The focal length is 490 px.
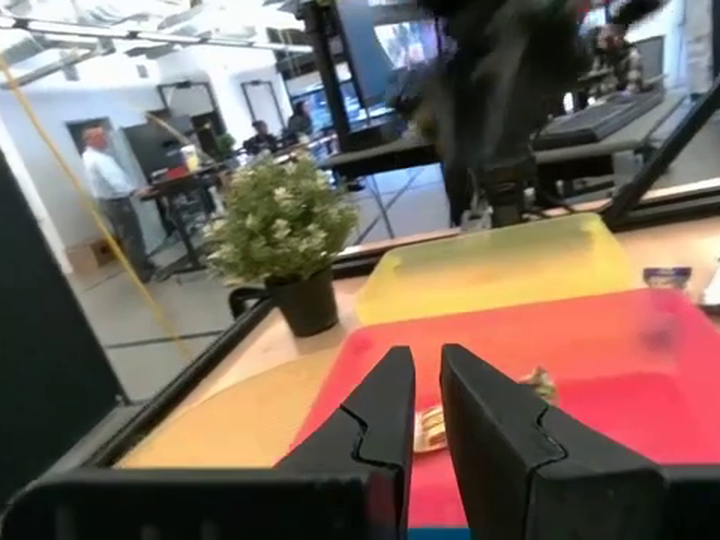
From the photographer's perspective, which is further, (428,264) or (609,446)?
(428,264)

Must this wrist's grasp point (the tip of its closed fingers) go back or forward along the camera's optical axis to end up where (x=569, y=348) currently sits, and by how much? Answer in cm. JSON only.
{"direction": "forward", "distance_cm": 24.9}

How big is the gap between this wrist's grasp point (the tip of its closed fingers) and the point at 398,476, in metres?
0.05

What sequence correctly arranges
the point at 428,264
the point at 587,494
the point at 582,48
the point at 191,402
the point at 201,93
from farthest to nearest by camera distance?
the point at 201,93
the point at 428,264
the point at 191,402
the point at 582,48
the point at 587,494

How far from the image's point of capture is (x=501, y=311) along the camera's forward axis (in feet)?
1.22

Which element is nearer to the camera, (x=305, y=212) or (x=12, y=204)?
(x=305, y=212)

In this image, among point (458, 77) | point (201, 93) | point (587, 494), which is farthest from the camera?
point (201, 93)

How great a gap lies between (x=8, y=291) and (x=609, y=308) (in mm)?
2400

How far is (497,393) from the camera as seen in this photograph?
0.08 metres

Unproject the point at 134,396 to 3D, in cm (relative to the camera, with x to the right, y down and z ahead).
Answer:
(-113.3, 63.8, 246.7)

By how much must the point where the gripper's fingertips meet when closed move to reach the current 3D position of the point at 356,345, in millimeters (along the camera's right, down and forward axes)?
(-17, 44, 303)

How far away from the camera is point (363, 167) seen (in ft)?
4.07

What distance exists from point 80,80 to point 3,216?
315.4 cm

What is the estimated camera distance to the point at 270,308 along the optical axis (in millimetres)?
749

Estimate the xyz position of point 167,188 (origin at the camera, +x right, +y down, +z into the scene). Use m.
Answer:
(-1.545, -0.657, 3.958)

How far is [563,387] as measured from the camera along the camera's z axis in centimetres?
36.6

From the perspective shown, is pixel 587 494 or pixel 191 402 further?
pixel 191 402

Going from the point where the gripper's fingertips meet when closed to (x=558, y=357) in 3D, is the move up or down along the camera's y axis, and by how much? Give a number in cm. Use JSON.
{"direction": "down", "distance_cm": 4.7}

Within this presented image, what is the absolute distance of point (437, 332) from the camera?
39.5 cm

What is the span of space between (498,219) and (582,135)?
40.8 centimetres

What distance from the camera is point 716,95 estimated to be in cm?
56.9

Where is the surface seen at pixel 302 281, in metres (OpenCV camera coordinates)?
(-0.067, 0.013, 0.577)

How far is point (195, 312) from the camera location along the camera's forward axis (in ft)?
11.33

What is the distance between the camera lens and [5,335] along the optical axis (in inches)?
80.30

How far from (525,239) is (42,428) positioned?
2.29 m

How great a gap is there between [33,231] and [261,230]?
2.17 meters

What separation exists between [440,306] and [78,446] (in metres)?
2.34
